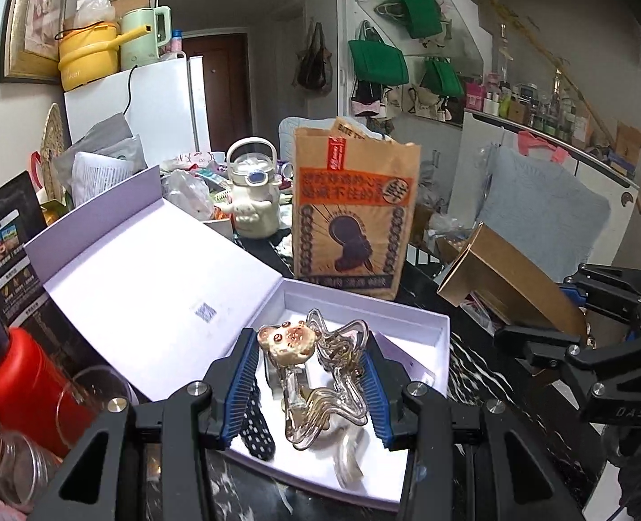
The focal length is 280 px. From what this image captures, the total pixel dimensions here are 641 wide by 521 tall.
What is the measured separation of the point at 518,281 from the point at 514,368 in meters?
0.283

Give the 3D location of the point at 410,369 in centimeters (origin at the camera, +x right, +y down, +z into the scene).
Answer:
(10.1, 11.9, 27.5)

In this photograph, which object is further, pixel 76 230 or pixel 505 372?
pixel 505 372

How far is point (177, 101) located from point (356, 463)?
1032 mm

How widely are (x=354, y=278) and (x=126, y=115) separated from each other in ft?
2.888

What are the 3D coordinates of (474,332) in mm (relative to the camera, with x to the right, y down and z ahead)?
(229, 105, 352)

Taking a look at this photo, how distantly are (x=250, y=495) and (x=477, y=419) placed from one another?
0.772 ft

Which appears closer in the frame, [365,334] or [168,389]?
[365,334]

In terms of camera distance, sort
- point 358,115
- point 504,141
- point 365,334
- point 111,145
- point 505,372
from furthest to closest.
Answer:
point 358,115, point 504,141, point 111,145, point 505,372, point 365,334

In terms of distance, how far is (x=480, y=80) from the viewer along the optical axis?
4.382 feet

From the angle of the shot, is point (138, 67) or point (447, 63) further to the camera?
point (447, 63)

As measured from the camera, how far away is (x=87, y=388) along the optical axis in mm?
162

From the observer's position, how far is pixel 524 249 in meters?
0.664

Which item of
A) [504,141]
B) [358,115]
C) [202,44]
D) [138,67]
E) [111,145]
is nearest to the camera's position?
[111,145]

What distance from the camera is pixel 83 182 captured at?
0.352m

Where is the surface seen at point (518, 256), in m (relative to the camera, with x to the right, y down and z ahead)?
(0.117, -0.003, 0.132)

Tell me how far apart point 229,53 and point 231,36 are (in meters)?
0.258

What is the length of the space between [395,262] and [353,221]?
0.284 ft

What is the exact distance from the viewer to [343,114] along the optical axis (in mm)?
1774

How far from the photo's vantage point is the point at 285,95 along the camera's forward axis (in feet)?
8.255

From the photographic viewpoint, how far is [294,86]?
2.322 meters

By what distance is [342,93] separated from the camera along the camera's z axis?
66.08 inches

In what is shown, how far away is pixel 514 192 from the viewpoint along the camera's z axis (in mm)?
677
